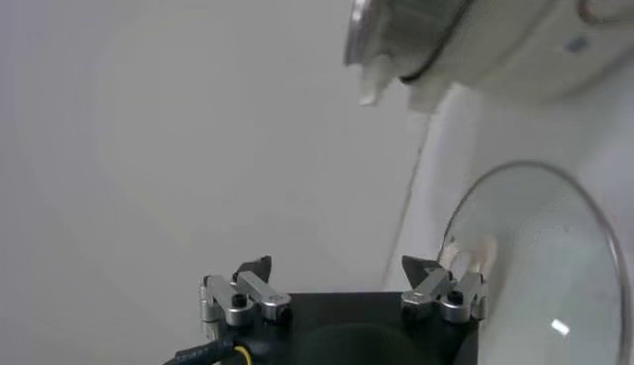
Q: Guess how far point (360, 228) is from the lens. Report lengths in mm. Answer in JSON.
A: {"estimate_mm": 717}
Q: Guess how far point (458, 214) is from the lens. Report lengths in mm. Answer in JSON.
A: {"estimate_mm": 477}
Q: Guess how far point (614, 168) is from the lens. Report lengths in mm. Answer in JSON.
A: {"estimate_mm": 256}
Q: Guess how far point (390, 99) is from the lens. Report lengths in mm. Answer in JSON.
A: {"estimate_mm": 671}
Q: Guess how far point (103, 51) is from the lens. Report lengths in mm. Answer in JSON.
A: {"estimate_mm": 641}
